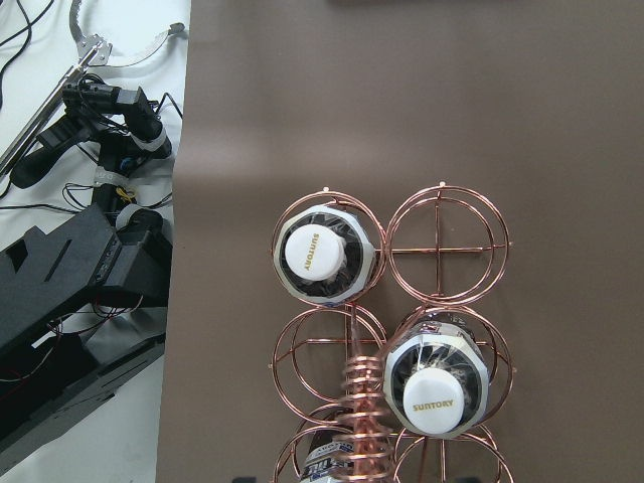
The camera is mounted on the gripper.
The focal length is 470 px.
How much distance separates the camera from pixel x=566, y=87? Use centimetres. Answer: 43.3
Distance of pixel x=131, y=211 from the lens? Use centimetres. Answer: 57.8
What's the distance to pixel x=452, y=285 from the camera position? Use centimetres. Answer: 44.1
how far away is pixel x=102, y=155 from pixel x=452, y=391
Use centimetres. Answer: 51.7
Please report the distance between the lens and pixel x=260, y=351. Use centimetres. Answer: 46.9
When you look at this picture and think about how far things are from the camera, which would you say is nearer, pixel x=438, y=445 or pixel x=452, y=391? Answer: pixel x=452, y=391
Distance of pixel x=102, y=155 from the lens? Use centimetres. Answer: 58.2
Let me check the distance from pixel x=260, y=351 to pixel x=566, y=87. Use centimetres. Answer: 38.6
